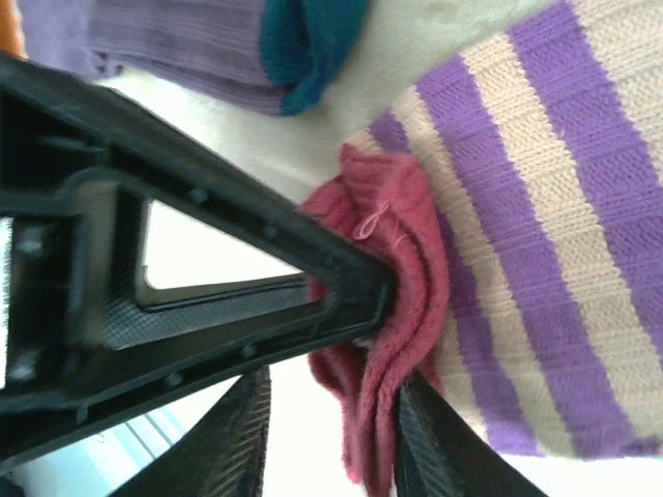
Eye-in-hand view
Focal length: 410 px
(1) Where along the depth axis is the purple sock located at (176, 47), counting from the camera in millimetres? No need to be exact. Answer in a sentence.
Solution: From where the picture was taken, the purple sock located at (176, 47) is about 152 mm away.
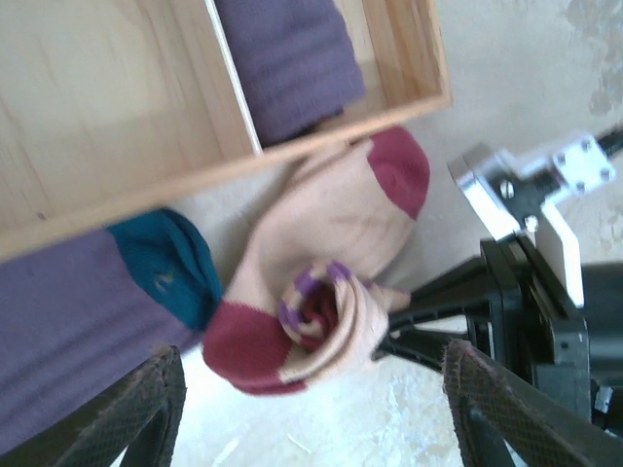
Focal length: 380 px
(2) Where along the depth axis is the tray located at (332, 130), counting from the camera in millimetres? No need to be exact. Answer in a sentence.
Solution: From where the picture was taken, the tray located at (332, 130) is about 167 mm away.
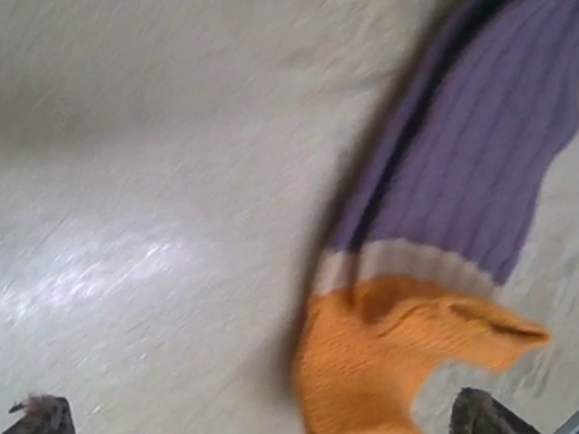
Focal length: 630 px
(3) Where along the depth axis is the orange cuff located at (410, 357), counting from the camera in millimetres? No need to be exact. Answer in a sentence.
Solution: From where the picture was taken, the orange cuff located at (410, 357) is about 197 mm away.
